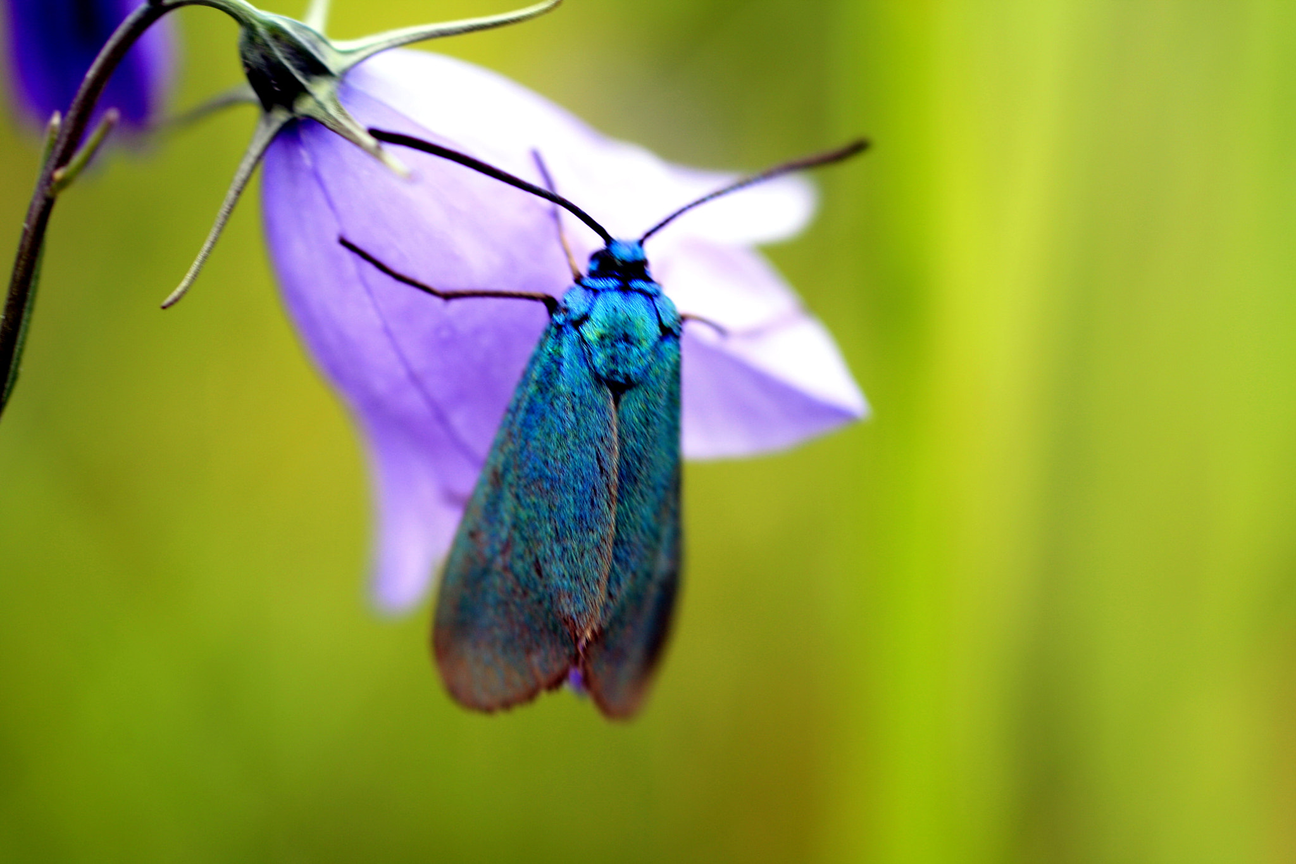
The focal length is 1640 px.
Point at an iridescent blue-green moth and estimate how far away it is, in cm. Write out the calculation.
Position in the image: (573, 487)
Edge pixels: (526, 700), (609, 238)
Span in the image = √((609 - 526)² + (700 - 238)²) = 469 px
True span ≈ 1.4 cm
Distance = focal length · true span / span in the image = 1640 · 1.4 / 469 = 4.9 cm
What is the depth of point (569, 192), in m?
0.051
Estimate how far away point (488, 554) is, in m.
0.050
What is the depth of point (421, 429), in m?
0.052
